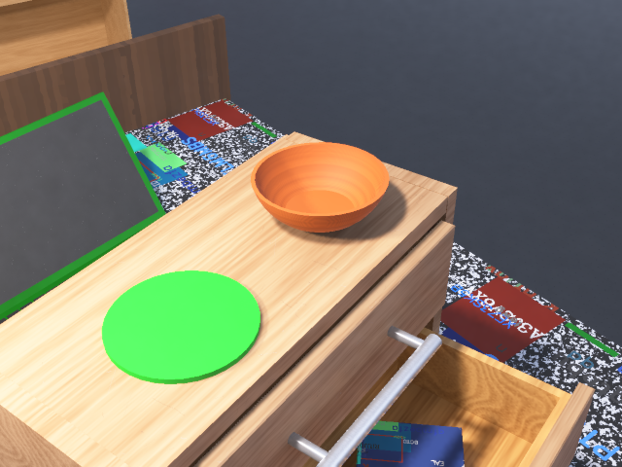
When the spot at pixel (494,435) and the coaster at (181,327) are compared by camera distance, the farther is the spot at pixel (494,435).
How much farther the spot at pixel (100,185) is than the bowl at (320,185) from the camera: 43.3 centimeters.
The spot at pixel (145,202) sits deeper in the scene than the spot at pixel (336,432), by 43.9 centimeters.
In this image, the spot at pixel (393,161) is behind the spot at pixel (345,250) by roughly 205.9 centimeters.
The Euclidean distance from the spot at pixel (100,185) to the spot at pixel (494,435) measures 62.1 centimeters.
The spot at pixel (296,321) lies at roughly 46.2 centimeters from the camera.
